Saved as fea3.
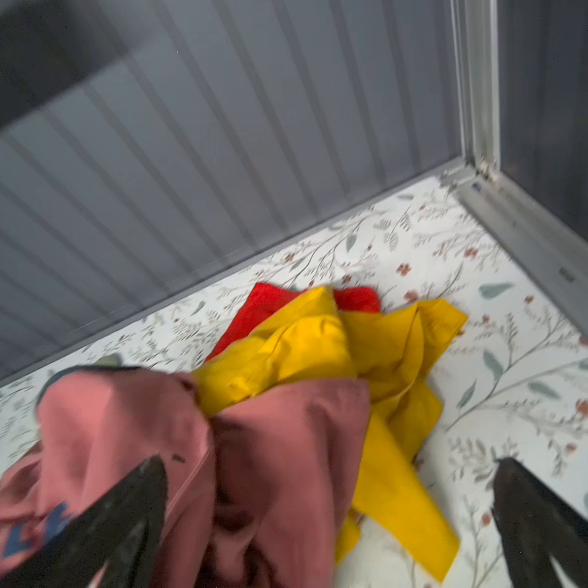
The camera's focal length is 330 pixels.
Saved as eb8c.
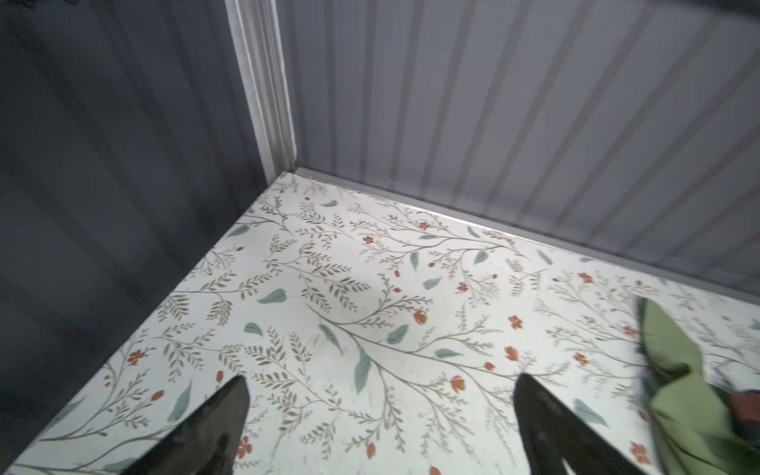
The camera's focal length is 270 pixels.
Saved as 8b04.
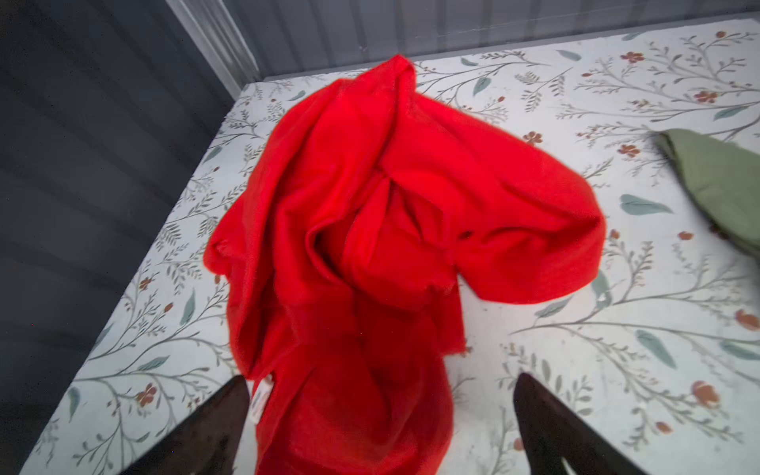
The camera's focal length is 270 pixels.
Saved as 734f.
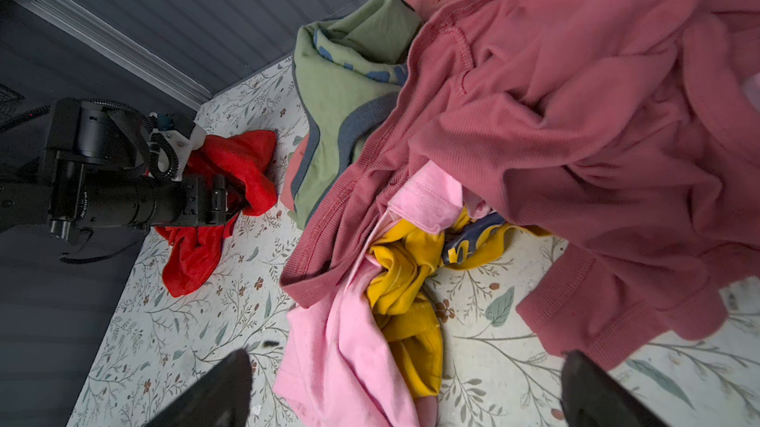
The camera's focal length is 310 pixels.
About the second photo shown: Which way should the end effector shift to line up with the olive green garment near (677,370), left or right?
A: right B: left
A

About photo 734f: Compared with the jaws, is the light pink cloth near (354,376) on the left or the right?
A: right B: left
B

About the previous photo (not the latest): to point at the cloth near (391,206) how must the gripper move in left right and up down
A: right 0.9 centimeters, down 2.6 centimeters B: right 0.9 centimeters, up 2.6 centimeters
B

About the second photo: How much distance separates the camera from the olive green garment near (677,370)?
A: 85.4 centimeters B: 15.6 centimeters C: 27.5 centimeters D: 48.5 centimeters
C

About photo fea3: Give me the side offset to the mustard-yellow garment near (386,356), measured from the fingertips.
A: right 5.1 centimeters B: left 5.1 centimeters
A

